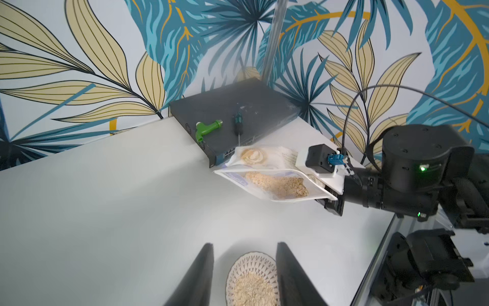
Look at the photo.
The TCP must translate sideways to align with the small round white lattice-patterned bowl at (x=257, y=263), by 2.7 cm to the right.
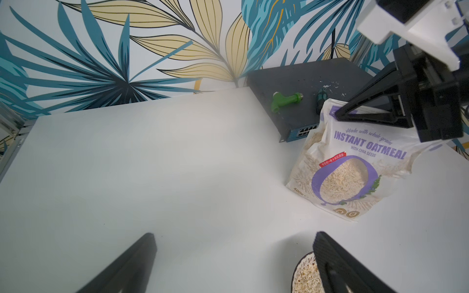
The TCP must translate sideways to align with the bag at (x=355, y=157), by 18.7 cm to the right.
